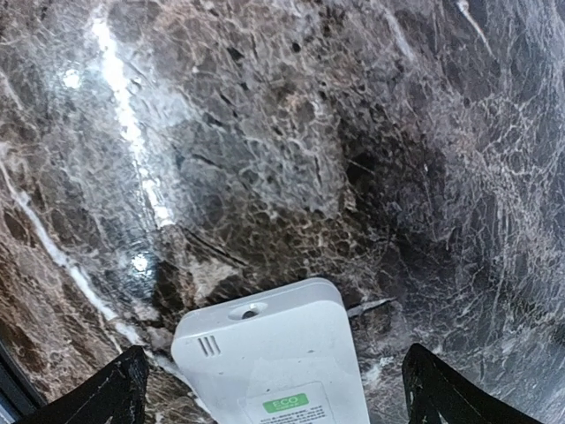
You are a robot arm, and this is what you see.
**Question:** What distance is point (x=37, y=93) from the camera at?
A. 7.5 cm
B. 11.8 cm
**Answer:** A

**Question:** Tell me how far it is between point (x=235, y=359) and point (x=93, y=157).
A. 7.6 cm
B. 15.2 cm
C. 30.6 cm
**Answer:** A

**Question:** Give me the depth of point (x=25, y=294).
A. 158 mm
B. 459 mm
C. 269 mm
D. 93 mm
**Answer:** D

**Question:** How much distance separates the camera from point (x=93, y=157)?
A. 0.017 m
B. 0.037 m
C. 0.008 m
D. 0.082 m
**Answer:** D

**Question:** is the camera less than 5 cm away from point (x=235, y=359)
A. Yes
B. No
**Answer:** B

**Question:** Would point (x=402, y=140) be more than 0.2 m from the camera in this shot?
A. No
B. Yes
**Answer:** A

